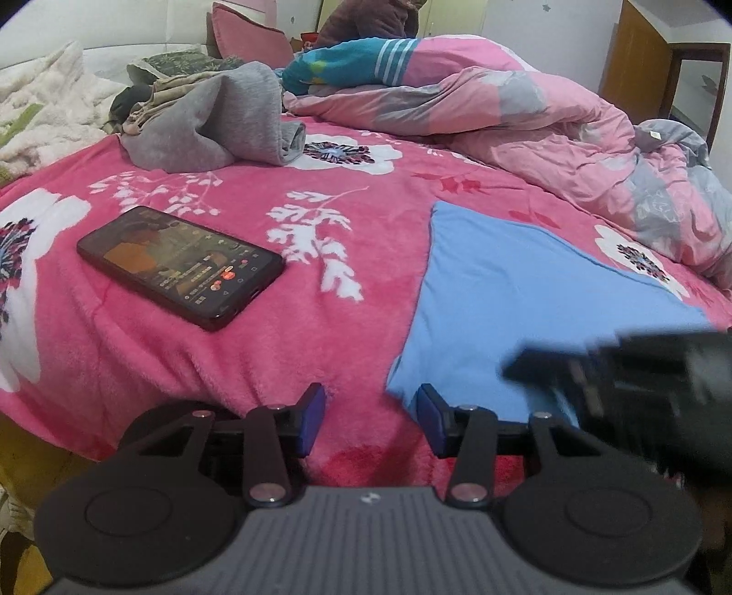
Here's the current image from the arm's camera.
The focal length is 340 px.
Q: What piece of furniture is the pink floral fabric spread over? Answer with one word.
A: Bed
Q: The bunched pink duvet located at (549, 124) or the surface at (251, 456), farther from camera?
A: the bunched pink duvet located at (549, 124)
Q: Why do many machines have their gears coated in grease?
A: Grease reduces friction and wear between the gear teeth as they turn.
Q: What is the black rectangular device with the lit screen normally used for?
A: It is a phone, normally used for calling, messaging and running apps.
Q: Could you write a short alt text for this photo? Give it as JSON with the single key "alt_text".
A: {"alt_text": "A black gripper in front of a bed with a pink floral cover, a phone and a light blue cloth"}
